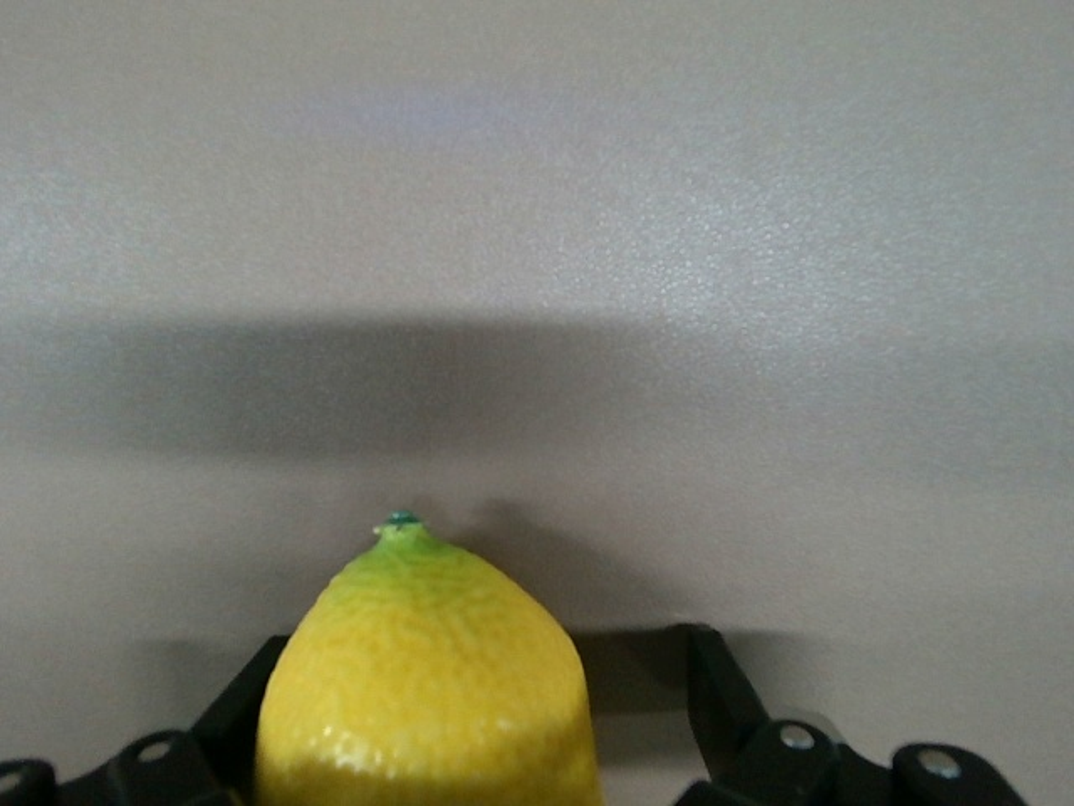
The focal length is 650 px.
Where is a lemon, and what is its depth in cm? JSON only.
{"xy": [427, 687], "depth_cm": 10.2}
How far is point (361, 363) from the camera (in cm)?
13.9
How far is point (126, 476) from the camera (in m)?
0.144
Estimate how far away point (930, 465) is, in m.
0.139
